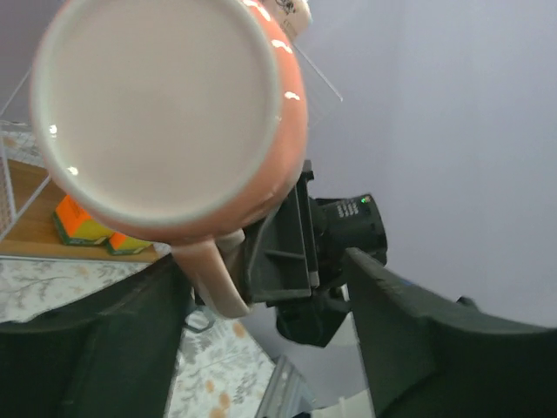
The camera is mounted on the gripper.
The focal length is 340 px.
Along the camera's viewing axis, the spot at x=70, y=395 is 61 millimetres out.
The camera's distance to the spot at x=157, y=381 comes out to 99 millimetres.
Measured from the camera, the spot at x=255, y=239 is 162 millimetres away.
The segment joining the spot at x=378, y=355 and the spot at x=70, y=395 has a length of 77 millimetres.
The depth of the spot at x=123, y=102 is 92 millimetres.
